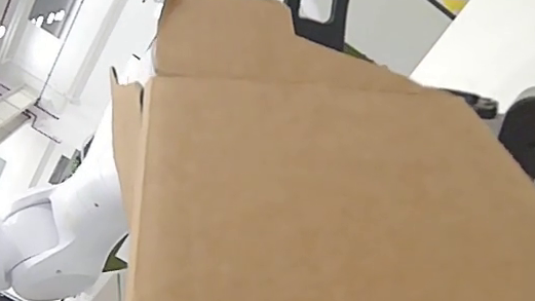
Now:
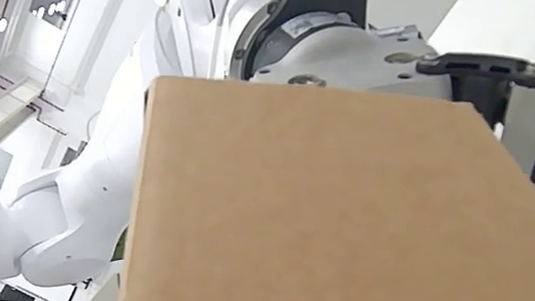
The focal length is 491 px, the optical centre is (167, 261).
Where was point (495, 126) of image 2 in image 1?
hidden
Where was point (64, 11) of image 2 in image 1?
[62, 21]
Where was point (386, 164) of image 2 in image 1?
moved
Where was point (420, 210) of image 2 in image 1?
moved
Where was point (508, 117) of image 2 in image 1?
hidden
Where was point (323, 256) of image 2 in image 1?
moved
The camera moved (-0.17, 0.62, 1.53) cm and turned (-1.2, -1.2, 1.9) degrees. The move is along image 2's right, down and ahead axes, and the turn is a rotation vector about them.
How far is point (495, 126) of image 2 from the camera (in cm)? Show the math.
Same point in image 1: hidden, so can't triangulate
Depth ~ 17.1 cm
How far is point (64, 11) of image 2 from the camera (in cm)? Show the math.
Same point in image 1: (62, 21)
Lens distortion: small
Corrected for the turn = (62, 21) rotated by (1.2, 1.2, -1.9) degrees = (64, 13)
Parallax in y = 13 - 11 = 2 px, too small to triangulate
Depth ~ 643.5 cm
